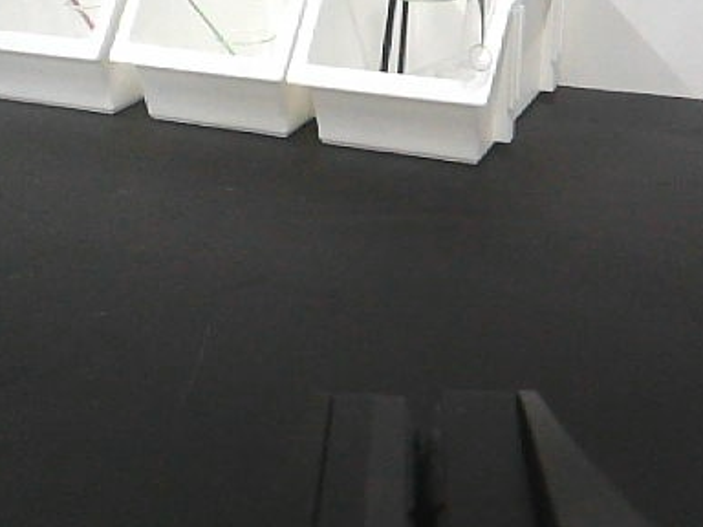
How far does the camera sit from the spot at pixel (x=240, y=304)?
~495 millimeters
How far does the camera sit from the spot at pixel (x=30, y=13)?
~826 millimeters
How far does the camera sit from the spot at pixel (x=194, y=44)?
~779 millimeters
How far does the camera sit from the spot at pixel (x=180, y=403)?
~423 millimeters
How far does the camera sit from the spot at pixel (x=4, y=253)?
~560 millimeters
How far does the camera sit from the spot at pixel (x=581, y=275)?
~509 millimeters
